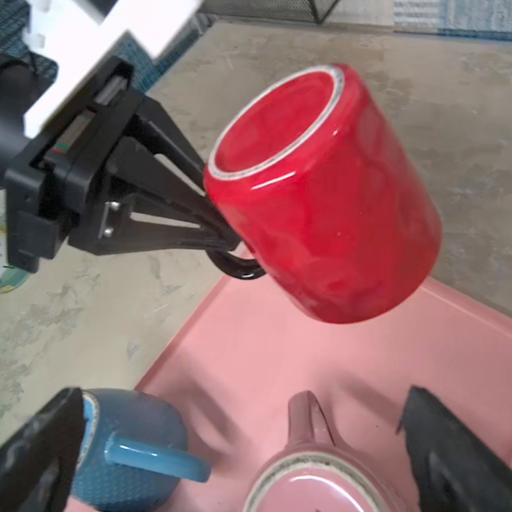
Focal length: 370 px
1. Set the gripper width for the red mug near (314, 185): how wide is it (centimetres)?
~7.3 centimetres
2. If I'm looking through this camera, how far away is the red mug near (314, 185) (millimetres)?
~135 millimetres
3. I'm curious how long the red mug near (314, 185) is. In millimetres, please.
~113 millimetres
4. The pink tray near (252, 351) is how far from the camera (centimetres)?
~35.3 centimetres
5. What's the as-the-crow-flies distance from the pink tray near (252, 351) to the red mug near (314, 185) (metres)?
~0.259 metres
